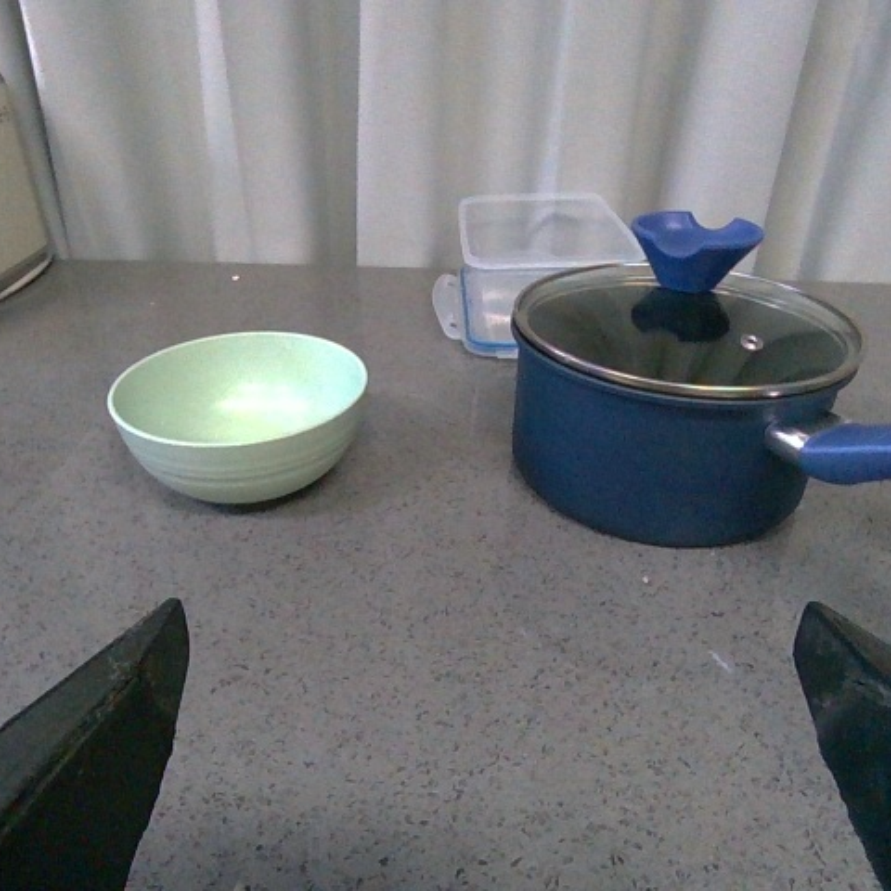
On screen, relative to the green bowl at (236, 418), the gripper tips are lower.
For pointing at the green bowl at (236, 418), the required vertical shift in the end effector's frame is down.
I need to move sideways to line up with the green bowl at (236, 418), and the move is 118 mm left.
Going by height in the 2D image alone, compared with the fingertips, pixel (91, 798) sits lower.
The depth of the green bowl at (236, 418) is 447 mm.
